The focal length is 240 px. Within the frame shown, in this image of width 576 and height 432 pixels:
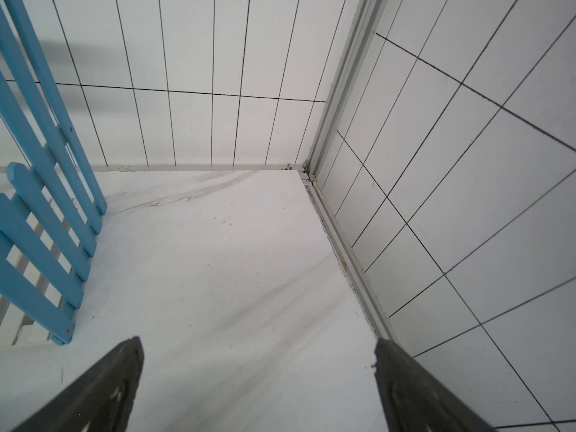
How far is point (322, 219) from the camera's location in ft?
1.646

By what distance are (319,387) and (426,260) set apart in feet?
0.721

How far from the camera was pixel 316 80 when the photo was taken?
0.473 m

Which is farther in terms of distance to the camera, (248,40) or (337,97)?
(337,97)

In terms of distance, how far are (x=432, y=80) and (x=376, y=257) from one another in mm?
262

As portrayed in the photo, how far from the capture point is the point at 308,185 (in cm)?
57.2

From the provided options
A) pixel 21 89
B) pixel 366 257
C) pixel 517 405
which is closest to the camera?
pixel 21 89

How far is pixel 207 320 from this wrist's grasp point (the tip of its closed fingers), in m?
0.244

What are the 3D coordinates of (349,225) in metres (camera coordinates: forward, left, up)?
(0.520, -0.122, -0.019)

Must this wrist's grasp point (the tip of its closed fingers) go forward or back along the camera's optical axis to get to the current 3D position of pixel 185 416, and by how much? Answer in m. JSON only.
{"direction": "forward", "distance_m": 0.145}

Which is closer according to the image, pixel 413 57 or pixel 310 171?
pixel 413 57

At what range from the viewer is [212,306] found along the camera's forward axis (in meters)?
0.319

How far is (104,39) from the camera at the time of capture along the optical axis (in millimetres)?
329

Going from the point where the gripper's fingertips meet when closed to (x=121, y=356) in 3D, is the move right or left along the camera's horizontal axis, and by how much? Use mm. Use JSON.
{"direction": "left", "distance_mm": 44}

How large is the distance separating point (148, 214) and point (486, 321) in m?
0.486

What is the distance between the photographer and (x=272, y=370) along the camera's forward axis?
290 mm

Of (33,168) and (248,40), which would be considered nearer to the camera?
(33,168)

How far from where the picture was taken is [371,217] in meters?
0.465

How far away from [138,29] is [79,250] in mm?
307

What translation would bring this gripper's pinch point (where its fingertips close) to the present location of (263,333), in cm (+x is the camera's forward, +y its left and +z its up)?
(22.0, 2.3, -9.3)

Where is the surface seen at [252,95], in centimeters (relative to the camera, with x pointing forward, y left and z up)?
(45.5, 7.1, 21.4)

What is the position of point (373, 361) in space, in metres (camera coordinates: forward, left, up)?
(0.333, -0.109, -0.177)

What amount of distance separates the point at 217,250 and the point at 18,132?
259mm

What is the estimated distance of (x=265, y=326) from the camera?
32.2 centimetres

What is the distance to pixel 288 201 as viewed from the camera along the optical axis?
19.57 inches

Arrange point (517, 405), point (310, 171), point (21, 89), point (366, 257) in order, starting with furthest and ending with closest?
point (310, 171) → point (366, 257) → point (517, 405) → point (21, 89)

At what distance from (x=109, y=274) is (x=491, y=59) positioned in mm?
518
